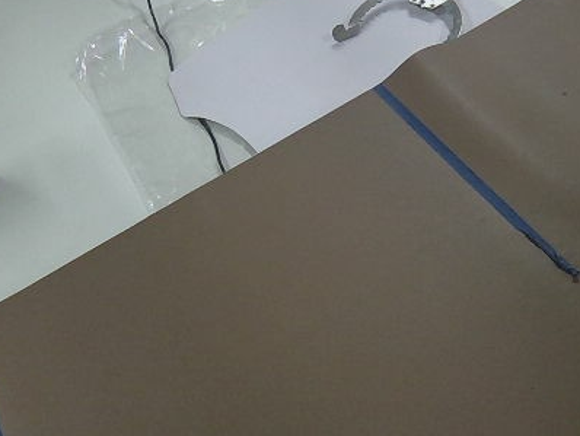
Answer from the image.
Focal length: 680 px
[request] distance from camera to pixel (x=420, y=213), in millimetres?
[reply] 533 millimetres or so.
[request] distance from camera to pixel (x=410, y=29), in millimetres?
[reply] 788 millimetres or so.
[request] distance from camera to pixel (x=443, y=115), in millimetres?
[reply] 583 millimetres or so.
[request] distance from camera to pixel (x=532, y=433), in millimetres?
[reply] 426 millimetres or so.
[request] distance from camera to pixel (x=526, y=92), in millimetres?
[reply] 581 millimetres or so.
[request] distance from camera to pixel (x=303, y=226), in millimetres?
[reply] 548 millimetres or so.
